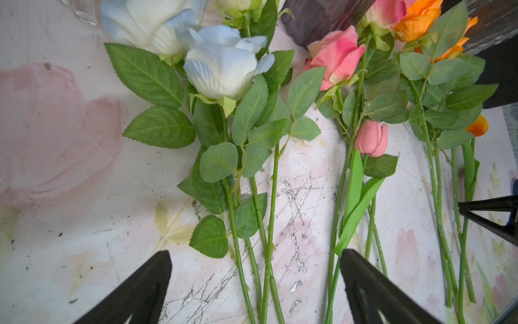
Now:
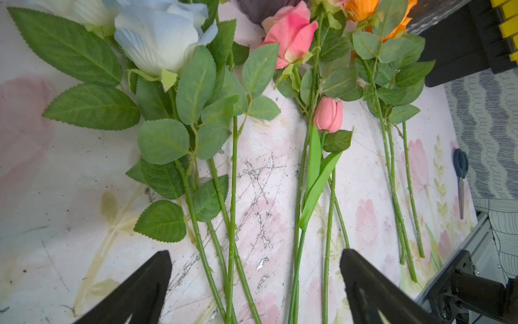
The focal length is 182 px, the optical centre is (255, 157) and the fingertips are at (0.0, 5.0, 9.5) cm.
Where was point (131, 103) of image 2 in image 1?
[189, 123]
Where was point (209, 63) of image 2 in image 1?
[263, 89]
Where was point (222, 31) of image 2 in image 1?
[278, 60]
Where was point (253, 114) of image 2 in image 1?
[294, 135]
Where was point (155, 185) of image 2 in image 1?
[204, 200]
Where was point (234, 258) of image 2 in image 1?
[270, 278]
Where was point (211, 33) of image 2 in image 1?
[268, 62]
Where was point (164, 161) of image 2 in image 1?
[215, 179]
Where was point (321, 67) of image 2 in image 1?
[366, 89]
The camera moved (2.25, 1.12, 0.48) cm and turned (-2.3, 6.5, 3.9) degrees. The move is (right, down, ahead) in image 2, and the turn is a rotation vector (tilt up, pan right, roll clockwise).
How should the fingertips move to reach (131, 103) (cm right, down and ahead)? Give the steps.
Match in image 1: (189, 123)
Lens distortion: small
Without the rotation = (189, 123) rotated by (2.3, -6.5, -3.9) degrees = (161, 119)
Disparity in x = 161 − 131 = 30 px
Pixels from centre = 161 − 255 = -94 px
Depth = (focal length × move right − pixels from centre × move ahead) / disparity = (182 × 2.25 − (-94) × 0.48) / 30 = (409.5 − (-45.12)) / 30 = 454.62 / 30 = 15.2 cm
Right of the camera ≈ -10.4 cm
Down from the camera ≈ -4.2 cm
Offset = (right, down, depth) − fingertips = (-10.4, -4.2, 15.2) − (0.0, 5.0, 9.5) = (-10.4, -9.2, 5.7) cm
Between the fingers? no
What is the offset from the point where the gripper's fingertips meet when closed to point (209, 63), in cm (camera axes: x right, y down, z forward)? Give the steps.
Match in image 1: (263, 89)
Lens distortion: small
Without the rotation = (263, 89) rotated by (2.3, -6.5, -3.9) degrees = (237, 81)
Disparity in x = 237 − 209 = 28 px
Pixels from centre = 237 − 255 = -18 px
Depth = (focal length × move right − pixels from centre × move ahead) / disparity = (182 × 2.25 − (-18) × 0.48) / 28 = (409.5 − (-8.64)) / 28 = 418.14 / 28 = 14.9 cm
Right of the camera ≈ -3.8 cm
Down from the camera ≈ -7.3 cm
Offset = (right, down, depth) − fingertips = (-3.8, -7.3, 14.9) − (0.0, 5.0, 9.5) = (-3.8, -12.3, 5.4) cm
Between the fingers? no
